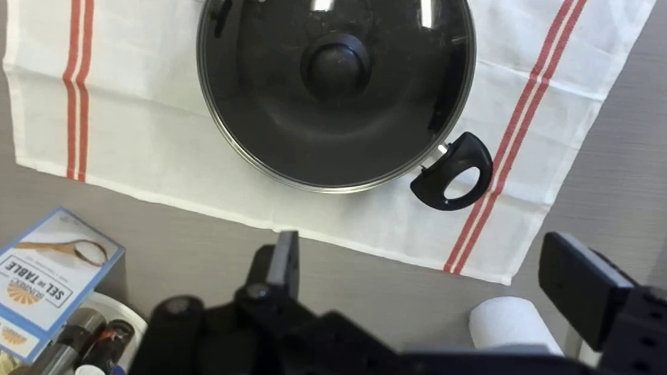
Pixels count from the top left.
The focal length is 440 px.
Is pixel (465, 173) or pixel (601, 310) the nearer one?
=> pixel (601, 310)
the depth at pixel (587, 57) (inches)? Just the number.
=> 18.9
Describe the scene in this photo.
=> A lidded pot with black handles sits on a cloth spread over a grey surface. At the lower left, a blue and white box of table salt and a few small containers are gathered in a white container, and a white rounded object is at the lower right. Parts of a black gripper show along the bottom edge.
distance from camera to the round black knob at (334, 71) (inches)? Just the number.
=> 13.4
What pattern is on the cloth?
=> Pairs of red stripes on white
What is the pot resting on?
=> The pot is resting on a cloth towel.
